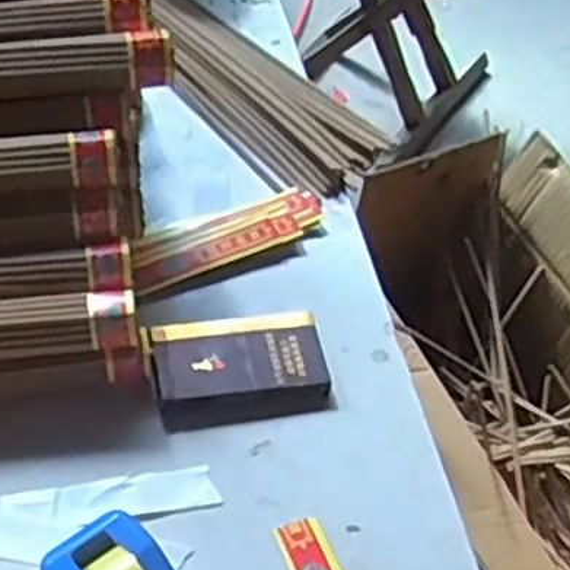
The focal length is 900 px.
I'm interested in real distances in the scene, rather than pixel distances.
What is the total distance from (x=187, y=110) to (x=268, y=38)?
0.117 meters

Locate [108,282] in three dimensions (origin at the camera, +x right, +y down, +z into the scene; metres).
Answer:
(-0.102, -0.002, 0.515)

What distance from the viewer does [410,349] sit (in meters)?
0.820

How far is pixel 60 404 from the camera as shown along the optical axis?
0.508m

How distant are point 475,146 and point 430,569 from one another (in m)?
0.512

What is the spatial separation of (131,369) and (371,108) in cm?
97.8

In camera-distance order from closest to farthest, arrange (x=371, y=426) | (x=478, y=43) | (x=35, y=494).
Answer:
(x=35, y=494)
(x=371, y=426)
(x=478, y=43)

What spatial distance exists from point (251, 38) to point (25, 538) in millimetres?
461

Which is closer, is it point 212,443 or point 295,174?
point 212,443

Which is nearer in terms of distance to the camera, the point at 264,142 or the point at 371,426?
the point at 371,426

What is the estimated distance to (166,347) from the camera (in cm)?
53.2

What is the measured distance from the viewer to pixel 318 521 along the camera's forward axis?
0.480 metres

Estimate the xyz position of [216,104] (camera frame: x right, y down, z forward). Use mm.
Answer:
(-52, -134, 689)

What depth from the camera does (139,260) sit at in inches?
23.01

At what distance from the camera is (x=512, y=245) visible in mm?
936

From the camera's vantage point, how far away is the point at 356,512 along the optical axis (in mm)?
488

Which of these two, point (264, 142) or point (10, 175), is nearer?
point (10, 175)

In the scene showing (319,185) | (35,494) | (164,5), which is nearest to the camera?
(35,494)

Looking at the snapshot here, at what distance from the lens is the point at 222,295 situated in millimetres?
580

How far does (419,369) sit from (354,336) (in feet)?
0.856

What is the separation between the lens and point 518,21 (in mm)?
1580

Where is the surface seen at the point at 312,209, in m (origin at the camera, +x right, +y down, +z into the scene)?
(0.018, -0.050, 0.626)

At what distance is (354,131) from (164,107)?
0.463 ft
